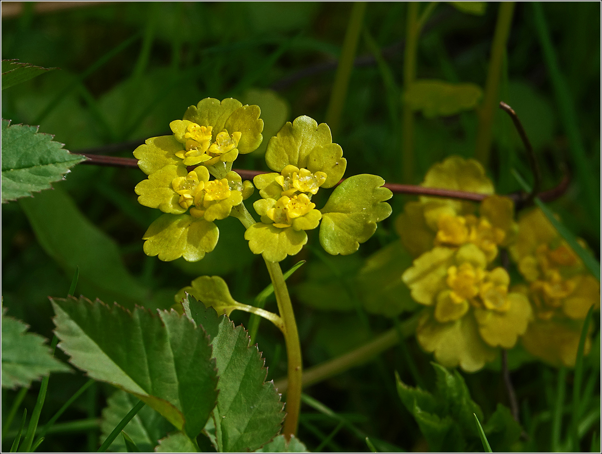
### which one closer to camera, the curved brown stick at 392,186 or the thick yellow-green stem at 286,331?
The thick yellow-green stem.

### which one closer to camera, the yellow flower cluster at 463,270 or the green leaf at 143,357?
The green leaf.

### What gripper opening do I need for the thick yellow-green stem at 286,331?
Around 0.2 centimeters.

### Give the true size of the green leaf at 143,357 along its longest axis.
Around 2.7 centimeters.

